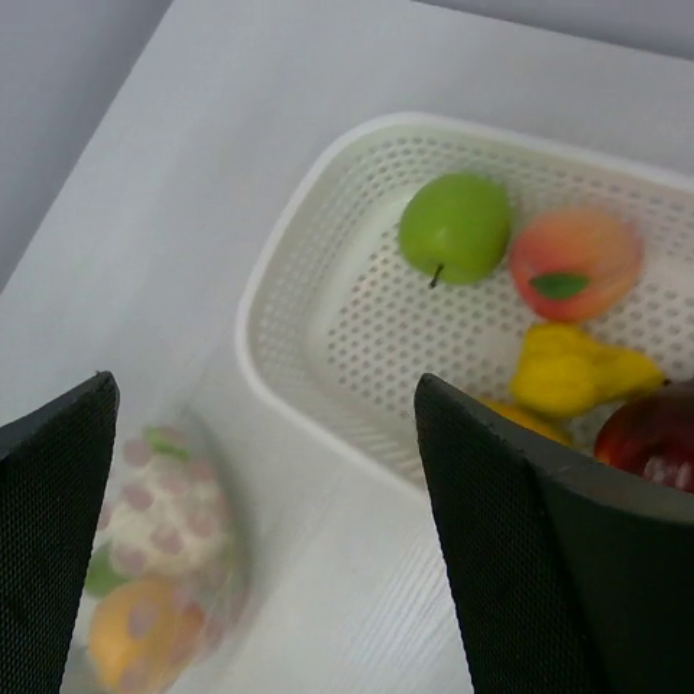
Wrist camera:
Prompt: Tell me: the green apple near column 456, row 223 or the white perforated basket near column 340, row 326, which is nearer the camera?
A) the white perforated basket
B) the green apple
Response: B) the green apple

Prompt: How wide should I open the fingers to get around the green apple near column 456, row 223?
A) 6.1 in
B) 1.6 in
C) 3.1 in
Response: C) 3.1 in

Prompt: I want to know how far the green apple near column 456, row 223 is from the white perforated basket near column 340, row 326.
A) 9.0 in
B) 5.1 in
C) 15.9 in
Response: B) 5.1 in

